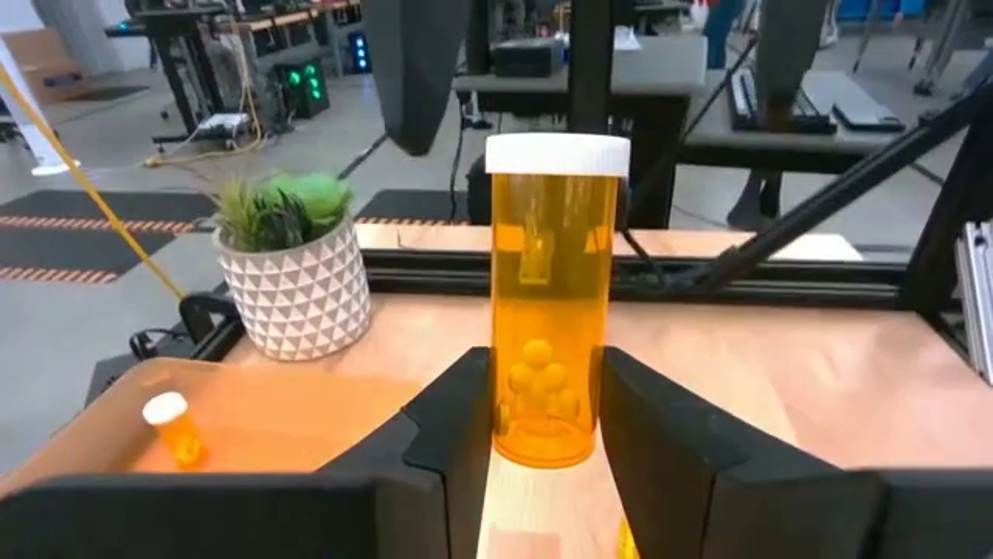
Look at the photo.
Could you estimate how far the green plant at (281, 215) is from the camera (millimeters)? 442 mm
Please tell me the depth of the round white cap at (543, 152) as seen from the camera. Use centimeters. 8.4 cm
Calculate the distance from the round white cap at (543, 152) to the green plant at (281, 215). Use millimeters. 412 mm
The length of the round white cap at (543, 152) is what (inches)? 1.0 in
